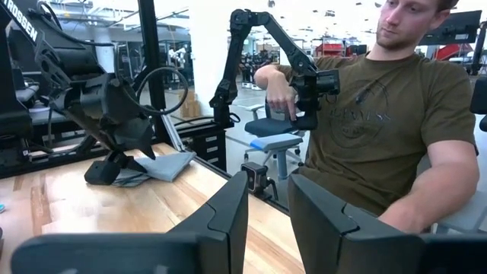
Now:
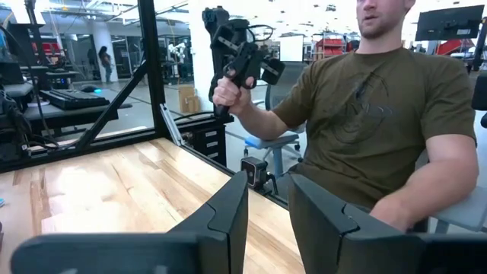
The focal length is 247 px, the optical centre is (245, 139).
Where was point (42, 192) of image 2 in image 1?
[42, 198]
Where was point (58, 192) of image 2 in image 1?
[59, 198]
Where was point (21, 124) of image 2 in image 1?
[23, 129]
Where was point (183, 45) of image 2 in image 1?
[183, 50]
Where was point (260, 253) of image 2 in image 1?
[260, 258]
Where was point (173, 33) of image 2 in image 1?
[173, 39]
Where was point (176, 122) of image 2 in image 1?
[177, 127]
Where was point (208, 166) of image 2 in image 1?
[209, 171]
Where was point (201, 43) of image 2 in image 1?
[200, 48]
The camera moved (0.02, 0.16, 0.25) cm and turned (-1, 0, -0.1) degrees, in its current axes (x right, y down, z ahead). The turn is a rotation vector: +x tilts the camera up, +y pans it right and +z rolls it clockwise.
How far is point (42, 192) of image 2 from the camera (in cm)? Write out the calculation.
In image 1: (42, 198)
Lens distortion: small
With the camera's turn undone = (42, 198) rotated by (1, 0, 0.1) degrees = (43, 193)
Parallax in x = 43 - 42 = 1 px, too small to triangulate
Estimated depth ≈ 48.1 cm
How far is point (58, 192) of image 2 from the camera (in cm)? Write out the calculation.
In image 1: (59, 198)
Lens distortion: small
With the camera's turn undone = (59, 198) rotated by (1, 0, 0.1) degrees = (60, 193)
Parallax in x = 60 - 58 = 2 px, too small to triangulate
Estimated depth ≈ 48.0 cm
